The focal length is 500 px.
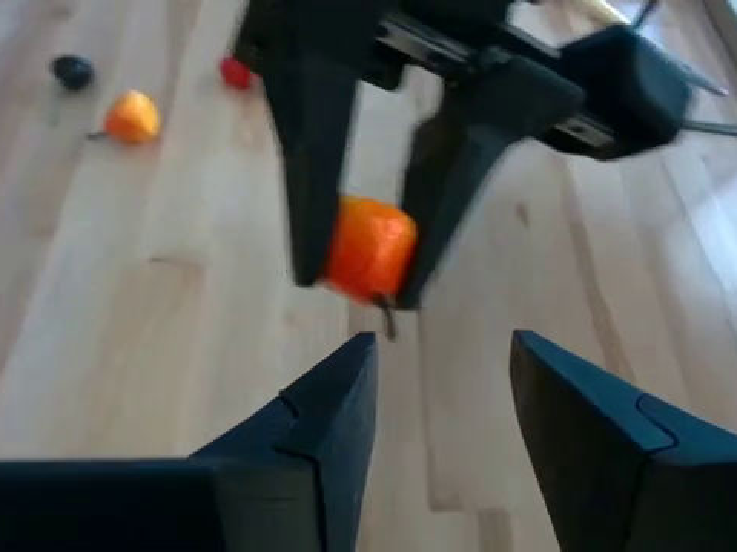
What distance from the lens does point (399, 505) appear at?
0.260 m

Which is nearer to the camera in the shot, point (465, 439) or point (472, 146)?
point (472, 146)

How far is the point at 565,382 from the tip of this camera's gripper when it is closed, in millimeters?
32

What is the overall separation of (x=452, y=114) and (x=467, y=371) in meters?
0.184

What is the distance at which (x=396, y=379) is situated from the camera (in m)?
0.292

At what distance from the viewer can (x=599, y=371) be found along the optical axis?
0.083m

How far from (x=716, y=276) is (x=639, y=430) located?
370 millimetres

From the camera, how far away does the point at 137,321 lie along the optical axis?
29.2 centimetres

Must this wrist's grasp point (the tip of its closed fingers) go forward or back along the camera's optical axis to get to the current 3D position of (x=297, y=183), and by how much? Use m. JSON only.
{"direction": "forward", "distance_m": 0.023}

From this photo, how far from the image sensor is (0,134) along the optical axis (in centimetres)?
34.3

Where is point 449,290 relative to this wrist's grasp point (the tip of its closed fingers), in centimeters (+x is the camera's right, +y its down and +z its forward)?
(3.4, -0.8, 21.7)

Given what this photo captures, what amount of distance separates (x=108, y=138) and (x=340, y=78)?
0.287m

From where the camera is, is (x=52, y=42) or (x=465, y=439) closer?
(x=465, y=439)

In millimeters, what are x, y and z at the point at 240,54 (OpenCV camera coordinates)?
(-38, -66, 151)

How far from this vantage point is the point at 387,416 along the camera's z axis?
0.923 ft

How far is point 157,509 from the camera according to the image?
0.036 m

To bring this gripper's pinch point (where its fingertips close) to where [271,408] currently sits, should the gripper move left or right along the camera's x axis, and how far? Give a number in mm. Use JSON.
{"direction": "left", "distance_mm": 32}

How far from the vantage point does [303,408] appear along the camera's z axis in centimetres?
7.2

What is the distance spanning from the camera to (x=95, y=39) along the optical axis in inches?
15.60

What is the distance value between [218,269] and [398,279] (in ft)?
0.670

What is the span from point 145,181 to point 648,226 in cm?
36.5

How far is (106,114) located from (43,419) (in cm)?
21.1

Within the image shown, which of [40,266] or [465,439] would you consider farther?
[40,266]

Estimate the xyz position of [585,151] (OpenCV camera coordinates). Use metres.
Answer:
(0.087, -0.050, 0.193)

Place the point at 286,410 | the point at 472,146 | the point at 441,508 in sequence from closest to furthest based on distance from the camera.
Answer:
the point at 286,410
the point at 472,146
the point at 441,508

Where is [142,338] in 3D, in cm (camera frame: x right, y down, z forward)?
(-12.5, 3.5, 28.8)

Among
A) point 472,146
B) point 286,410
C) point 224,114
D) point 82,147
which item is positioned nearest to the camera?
point 286,410
